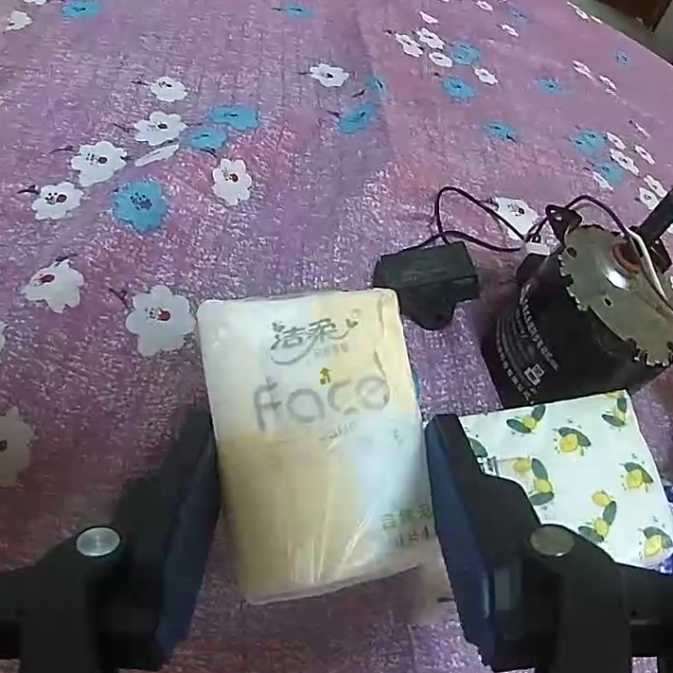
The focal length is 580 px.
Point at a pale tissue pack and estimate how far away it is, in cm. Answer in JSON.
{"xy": [309, 381], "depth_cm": 12.0}
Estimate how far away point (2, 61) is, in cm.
24.6
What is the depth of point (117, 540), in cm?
7.7
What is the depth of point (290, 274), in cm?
20.8
